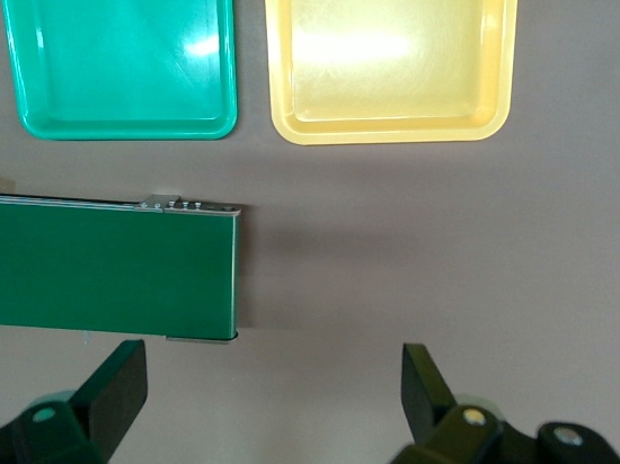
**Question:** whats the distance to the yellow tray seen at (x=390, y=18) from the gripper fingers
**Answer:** 425 millimetres.

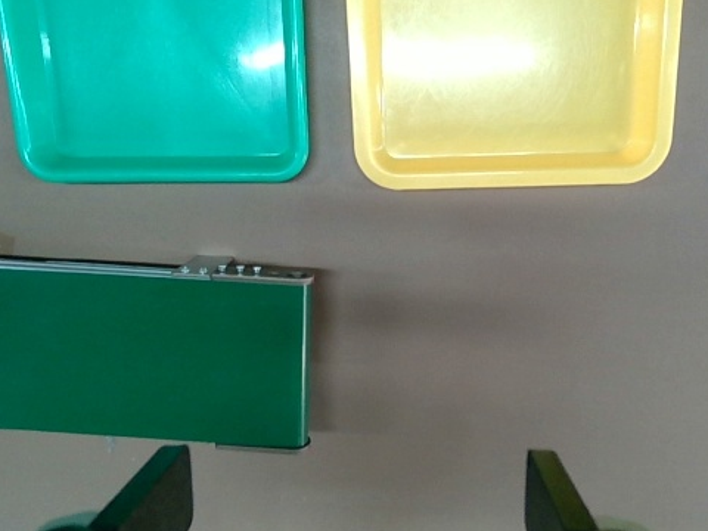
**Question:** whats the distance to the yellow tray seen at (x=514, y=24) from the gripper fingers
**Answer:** 417 millimetres.

